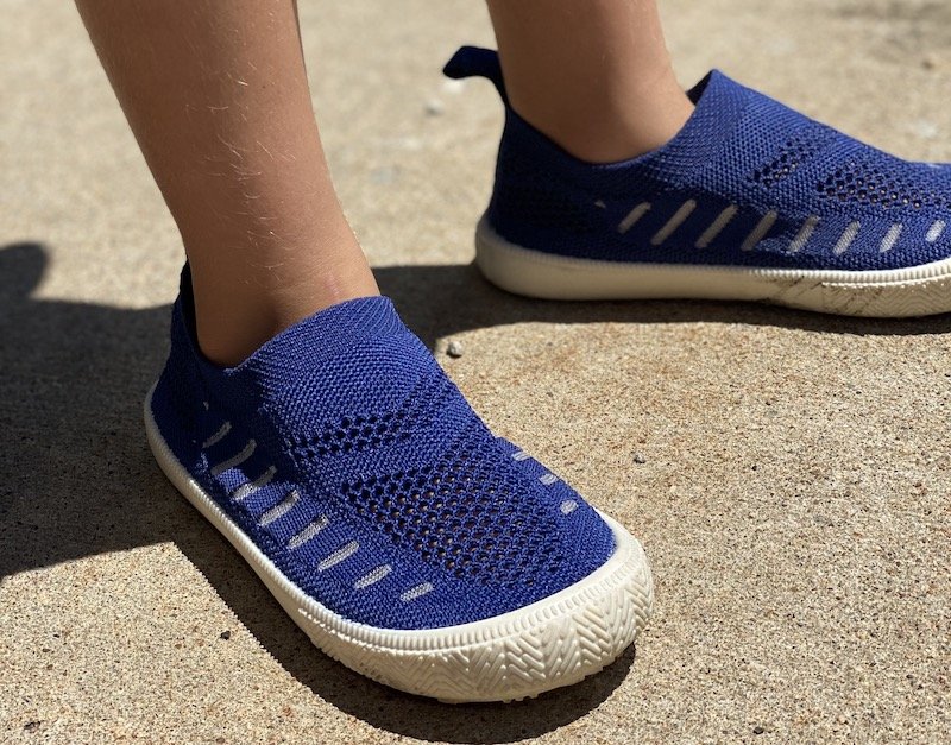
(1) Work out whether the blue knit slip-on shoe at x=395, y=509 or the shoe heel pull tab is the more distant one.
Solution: the shoe heel pull tab
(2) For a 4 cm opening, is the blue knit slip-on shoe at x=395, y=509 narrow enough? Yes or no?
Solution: no
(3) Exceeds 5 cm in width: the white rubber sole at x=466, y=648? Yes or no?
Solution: yes
